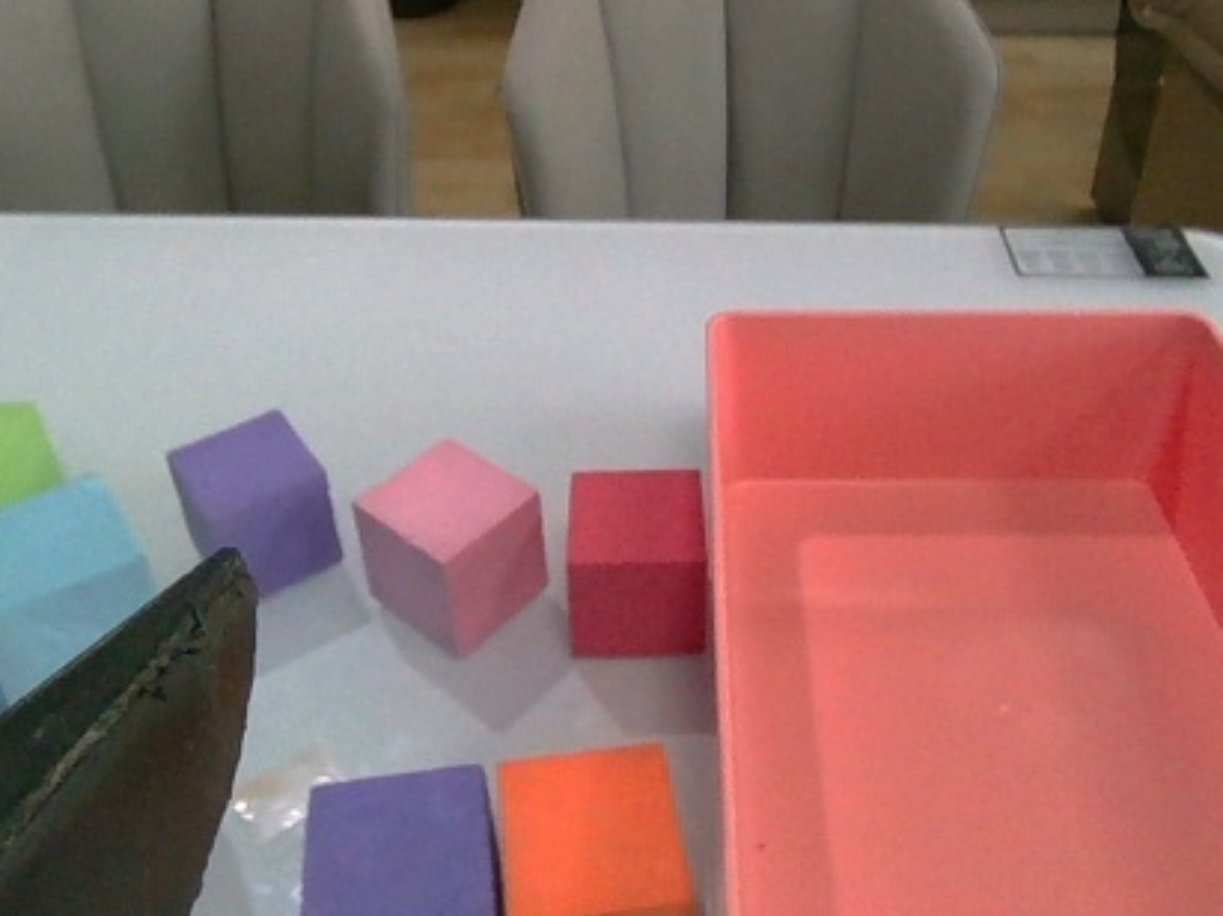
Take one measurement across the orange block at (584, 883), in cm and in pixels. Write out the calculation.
Real size ≈ 5.8 cm
Edge pixels: (508, 893), (688, 871)
Apparent size = √((688 − 508)² + (893 − 871)²) = 181 px
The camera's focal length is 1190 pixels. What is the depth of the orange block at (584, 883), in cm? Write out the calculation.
Distance = focal length × real size / apparent size = 1190 × 5.8 / 181 = 38.1 cm
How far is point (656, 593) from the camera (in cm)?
50.6
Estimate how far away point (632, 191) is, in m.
1.125
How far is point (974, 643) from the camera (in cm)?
53.1
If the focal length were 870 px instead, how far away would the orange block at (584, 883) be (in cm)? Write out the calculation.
Distance = focal length × real size / apparent size = 870 × 5.8 / 181 = 27.9 cm
